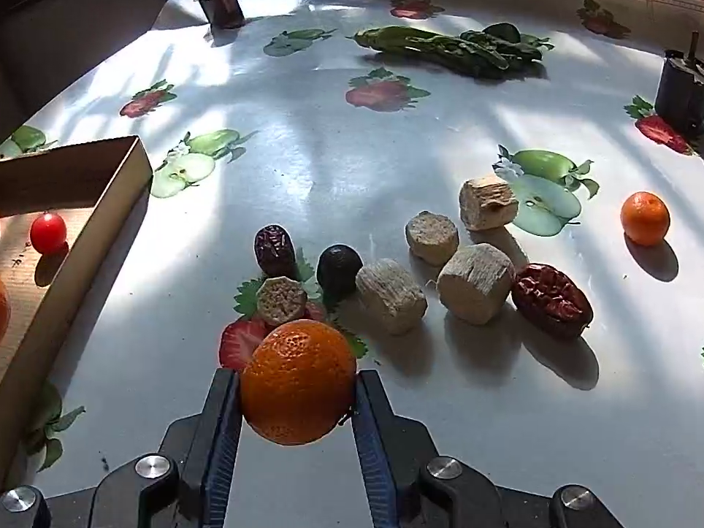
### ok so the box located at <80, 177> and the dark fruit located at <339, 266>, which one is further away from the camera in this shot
box

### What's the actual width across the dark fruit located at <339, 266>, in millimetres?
25

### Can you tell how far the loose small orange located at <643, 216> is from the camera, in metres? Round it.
0.20

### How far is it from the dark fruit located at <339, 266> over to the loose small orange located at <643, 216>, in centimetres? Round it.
18

